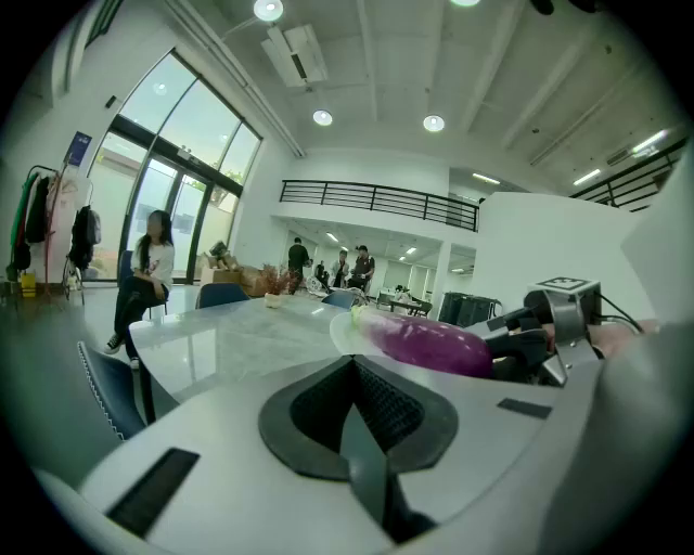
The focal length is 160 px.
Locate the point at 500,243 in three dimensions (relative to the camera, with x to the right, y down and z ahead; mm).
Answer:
(3389, -738, 2906)

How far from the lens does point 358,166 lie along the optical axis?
445.1 centimetres

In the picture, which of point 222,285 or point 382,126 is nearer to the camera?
point 222,285

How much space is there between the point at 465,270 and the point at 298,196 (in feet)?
22.096

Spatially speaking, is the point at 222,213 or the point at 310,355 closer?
the point at 310,355

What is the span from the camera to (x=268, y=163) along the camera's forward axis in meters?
4.015

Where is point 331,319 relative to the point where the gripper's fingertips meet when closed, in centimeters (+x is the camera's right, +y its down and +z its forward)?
(-11.9, 20.6, 85.4)

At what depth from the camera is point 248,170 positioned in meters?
3.740

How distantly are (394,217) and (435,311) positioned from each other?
2.726m

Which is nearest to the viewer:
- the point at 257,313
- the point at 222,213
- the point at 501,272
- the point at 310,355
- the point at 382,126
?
the point at 310,355

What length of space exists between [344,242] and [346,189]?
7.616 ft

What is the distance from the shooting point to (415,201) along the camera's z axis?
417.1cm

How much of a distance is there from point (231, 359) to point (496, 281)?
14.397 ft

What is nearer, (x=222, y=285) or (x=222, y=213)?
(x=222, y=285)

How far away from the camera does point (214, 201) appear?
10.133 feet

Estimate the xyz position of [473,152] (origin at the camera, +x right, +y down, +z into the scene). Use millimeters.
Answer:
(3689, -3708, 3519)

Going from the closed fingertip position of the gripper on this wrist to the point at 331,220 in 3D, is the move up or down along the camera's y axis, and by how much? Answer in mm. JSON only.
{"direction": "up", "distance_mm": 1610}

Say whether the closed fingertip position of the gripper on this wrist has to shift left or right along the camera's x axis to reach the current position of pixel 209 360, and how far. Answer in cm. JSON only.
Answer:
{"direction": "left", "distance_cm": 37.6}

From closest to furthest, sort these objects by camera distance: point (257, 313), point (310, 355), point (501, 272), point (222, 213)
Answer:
point (310, 355)
point (257, 313)
point (501, 272)
point (222, 213)

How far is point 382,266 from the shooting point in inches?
266.06

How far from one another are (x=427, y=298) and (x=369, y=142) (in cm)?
616.0

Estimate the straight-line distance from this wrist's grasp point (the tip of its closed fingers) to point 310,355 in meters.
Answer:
0.480

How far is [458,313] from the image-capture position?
3074 mm

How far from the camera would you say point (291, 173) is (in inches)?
190.99

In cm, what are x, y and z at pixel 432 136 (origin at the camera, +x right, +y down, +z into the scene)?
(242.8, -414.2, 367.8)

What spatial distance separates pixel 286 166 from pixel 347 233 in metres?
3.145

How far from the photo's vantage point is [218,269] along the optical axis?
2919 mm
